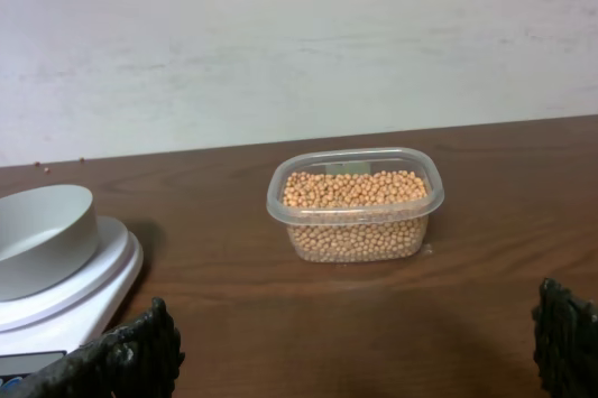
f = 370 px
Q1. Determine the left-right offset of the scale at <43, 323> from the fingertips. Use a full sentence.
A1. The lateral move that lines the hand up with the scale is 24.0 centimeters to the left.

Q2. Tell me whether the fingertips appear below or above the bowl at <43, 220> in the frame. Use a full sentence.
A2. The fingertips appear below the bowl at <43, 220> in the frame.

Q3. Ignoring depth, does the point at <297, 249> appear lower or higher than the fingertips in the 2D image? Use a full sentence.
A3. In the 2D image, the point at <297, 249> appears higher than the fingertips.

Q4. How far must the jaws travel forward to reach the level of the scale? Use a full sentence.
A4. In the gripper's forward direction, the gap from the tips to the scale measures 14.5 centimeters.

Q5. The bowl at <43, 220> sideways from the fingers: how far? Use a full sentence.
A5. The left/right gap between the gripper fingers and the bowl at <43, 220> measures 29.8 centimeters to the left.

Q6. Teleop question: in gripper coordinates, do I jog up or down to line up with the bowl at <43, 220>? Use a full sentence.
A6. For pointing at the bowl at <43, 220>, the required vertical shift in the end effector's frame is down.

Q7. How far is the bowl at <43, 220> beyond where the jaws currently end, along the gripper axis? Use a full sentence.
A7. The fingertips would draw level with the bowl at <43, 220> after a forward move of 23.9 centimeters.

